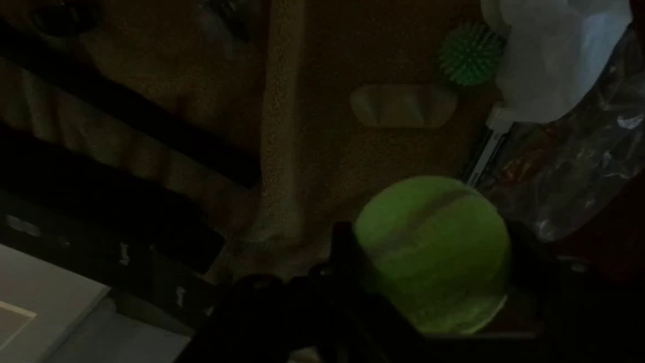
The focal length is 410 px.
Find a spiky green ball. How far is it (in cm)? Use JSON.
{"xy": [472, 55], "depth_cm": 25.4}
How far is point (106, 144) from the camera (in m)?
0.376
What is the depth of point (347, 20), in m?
0.278
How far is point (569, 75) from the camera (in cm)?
23.0
